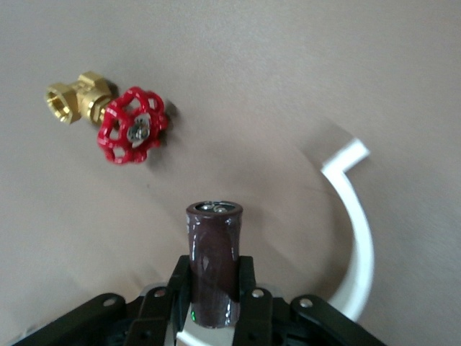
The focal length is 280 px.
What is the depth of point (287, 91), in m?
0.173
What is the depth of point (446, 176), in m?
0.158
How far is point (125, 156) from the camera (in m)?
0.173
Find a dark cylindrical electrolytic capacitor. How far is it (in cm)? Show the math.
Position in the image: (213, 221)
Edges: (214, 202), (214, 327)
Size in pixels = 327 − 202 = 125 px
Actual size ≈ 6.6 cm
Distance = focal length × actual size ÷ size in pixels = 280 × 6.6 ÷ 125 = 14.8 cm
